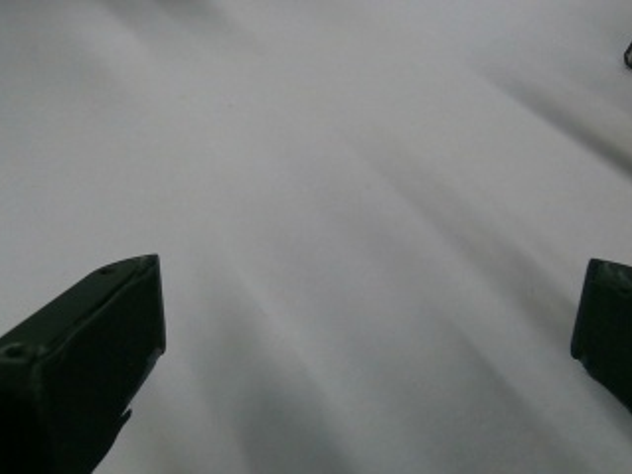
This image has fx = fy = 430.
Find the distance between the spot at column 285, row 273 and the camera.
a: 136 millimeters b: 258 millimeters
a: 136 millimeters
How far into the scene is the spot at column 208, row 50, counting from the camera?
a: 129 millimeters b: 200 millimeters
b: 200 millimeters
Are the camera and the spot at column 281, row 401 separated by more than 70 millimeters?
a: Yes b: No
a: Yes
How much more distant than the spot at column 506, row 368 is the spot at column 384, row 22?
a: 52 millimeters b: 142 millimeters c: 86 millimeters
c: 86 millimeters
